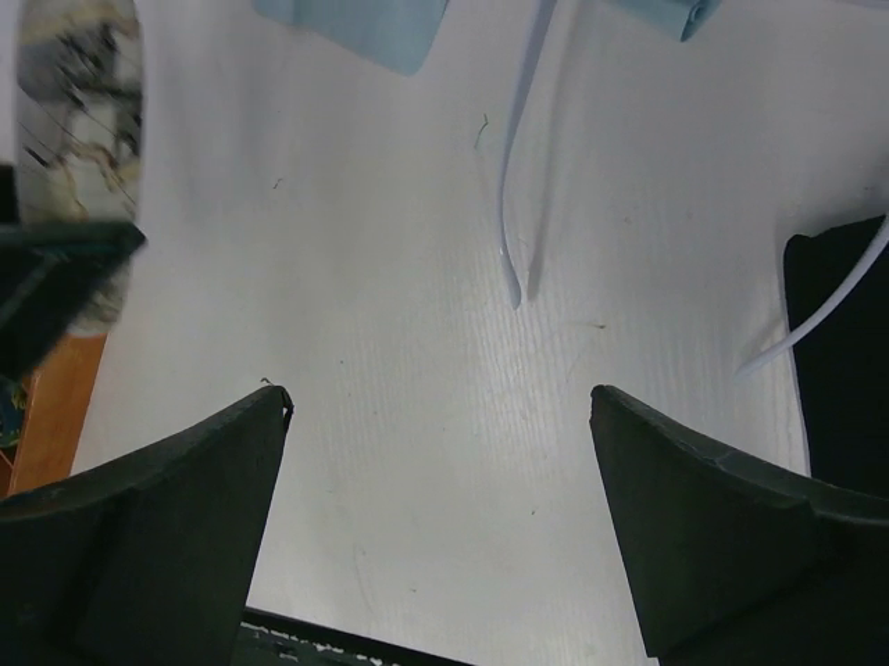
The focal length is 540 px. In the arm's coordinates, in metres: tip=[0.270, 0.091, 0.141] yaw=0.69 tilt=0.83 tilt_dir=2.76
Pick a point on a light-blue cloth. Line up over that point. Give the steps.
Light-blue cloth: pixel (391, 33)
Where the gripper would land: (564, 326)
Offset right in the image ≈ -0.096 m
Offset up in the image ≈ 0.146 m
Image right, in the arm's axes = (cos(yaw), sin(yaw)) = (cos(0.69), sin(0.69)) = (0.771, 0.637)
Image up, in the arm's axes = (-sin(yaw), cos(yaw)) = (-0.637, 0.771)
Move = offset right × image right + offset up × image up = -0.096 × (0.771, 0.637) + 0.146 × (-0.637, 0.771) = (-0.167, 0.051) m
New position = tip + move = (0.270, 0.091) + (-0.167, 0.051) = (0.103, 0.142) m
Distance to move = √((-0.167)² + 0.051²) = 0.175 m
Lined up already (within 0.02 m)? 0.175 ≥ 0.02, so no
